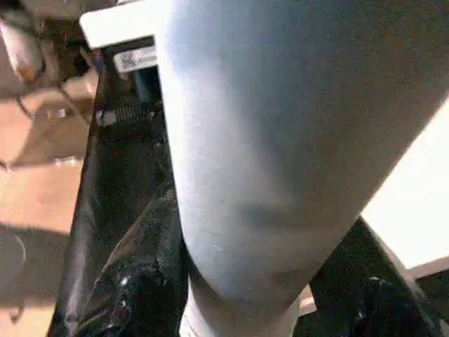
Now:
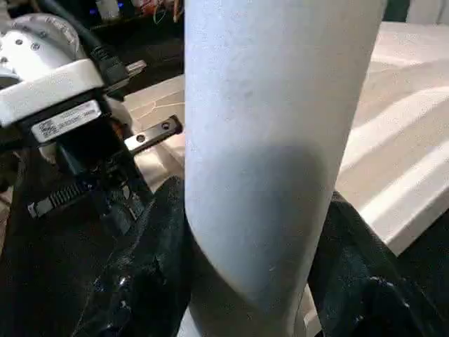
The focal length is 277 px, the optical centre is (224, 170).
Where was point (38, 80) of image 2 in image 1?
[136, 10]
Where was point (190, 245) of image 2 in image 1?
on the gripper
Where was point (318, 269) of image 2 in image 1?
on the gripper
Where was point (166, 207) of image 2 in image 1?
on the gripper
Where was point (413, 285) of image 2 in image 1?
on the gripper
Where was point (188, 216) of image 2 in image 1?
on the gripper
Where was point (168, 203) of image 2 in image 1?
on the gripper
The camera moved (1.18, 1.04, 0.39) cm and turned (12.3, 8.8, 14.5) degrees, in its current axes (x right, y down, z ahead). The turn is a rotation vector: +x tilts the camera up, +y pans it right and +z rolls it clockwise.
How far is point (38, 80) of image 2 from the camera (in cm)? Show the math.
In image 1: (136, 10)
Lens distortion: small
With the camera's turn undone = (136, 10) rotated by (-12.3, -8.8, -14.5) degrees = (67, 104)
Disparity in x = 67 − 38 = 29 px
Pixels from centre = 67 − 224 = -157 px
Depth = (focal length × move right − pixels from centre × move ahead) ÷ disparity = (277 × 1.18 − (-157) × 0.39) ÷ 29 = (326.86 − (-61.23)) ÷ 29 = 388.09 ÷ 29 = 13.4 cm
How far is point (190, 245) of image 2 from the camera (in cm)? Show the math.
In image 1: it moves with the camera, so can't triangulate
Estimated depth ≈ 7.6 cm
